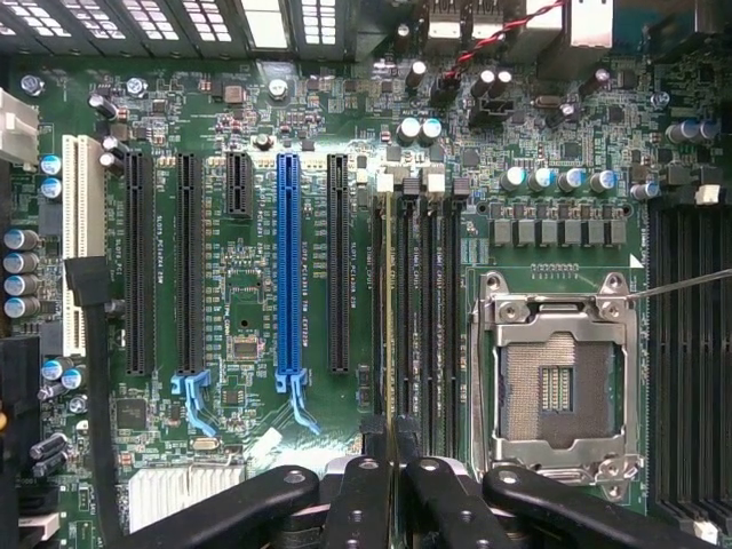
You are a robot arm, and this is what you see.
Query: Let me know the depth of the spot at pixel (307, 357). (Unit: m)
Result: It's 0.193 m away.
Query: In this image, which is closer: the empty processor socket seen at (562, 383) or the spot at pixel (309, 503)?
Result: I'd say the spot at pixel (309, 503).
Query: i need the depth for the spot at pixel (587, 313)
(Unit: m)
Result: Around 0.199 m.
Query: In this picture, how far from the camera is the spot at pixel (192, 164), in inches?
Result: 7.3 in from the camera.
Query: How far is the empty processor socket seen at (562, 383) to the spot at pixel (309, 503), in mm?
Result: Around 146 mm, point to point.
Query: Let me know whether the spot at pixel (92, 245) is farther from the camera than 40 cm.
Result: No
